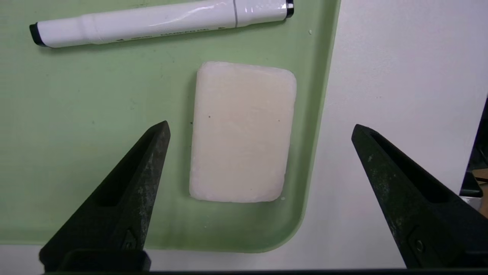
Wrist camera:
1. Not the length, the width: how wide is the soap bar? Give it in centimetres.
6
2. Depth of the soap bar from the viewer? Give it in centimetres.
15
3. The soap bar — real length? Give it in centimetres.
8
